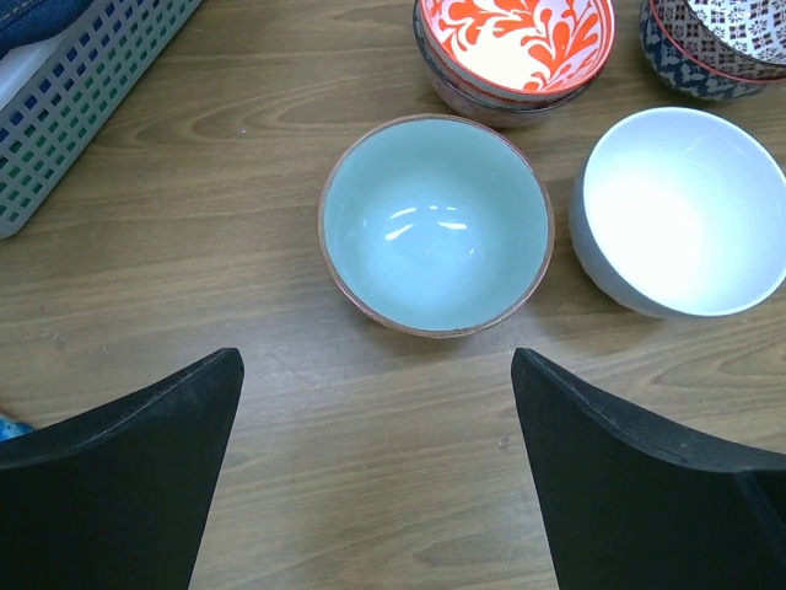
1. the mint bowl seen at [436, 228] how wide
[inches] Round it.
5 inches
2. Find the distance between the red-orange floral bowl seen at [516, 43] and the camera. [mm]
312 millimetres
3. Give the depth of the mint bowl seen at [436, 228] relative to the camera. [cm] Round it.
28 centimetres
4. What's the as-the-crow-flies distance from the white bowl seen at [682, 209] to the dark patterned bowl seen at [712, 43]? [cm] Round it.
9 centimetres
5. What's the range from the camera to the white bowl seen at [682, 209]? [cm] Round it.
29 centimetres
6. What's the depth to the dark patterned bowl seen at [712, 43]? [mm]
269 millimetres
